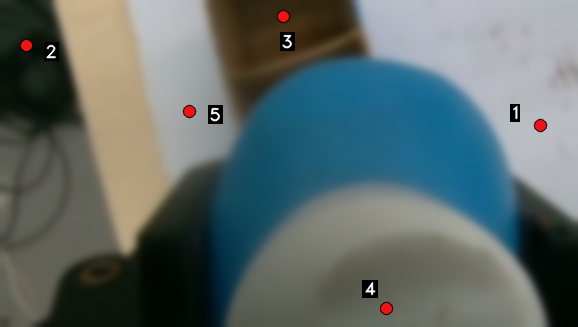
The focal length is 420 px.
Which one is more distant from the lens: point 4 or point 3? point 3
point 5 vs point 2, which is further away point 2
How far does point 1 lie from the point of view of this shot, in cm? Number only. 42.4
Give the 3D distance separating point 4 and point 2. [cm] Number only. 137.9
